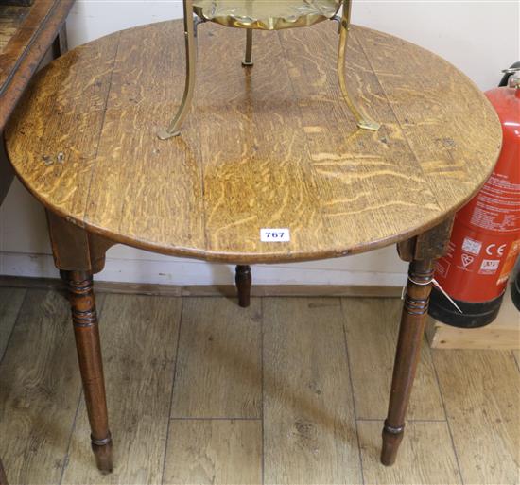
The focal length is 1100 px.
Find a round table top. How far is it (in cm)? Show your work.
Pixel: (252, 142)
Opposite edges: (7, 138), (498, 146)
Span in pixels = √((498 − 7)² + (146 − 138)²) = 491 px
Actual span ≈ 75.0 cm
Depth = focal length × actual span / span in pixels = 1100 × 75.0 / 491 = 168.0 cm
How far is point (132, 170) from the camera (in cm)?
162.5
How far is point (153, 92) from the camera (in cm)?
180.0
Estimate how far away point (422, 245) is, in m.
1.660
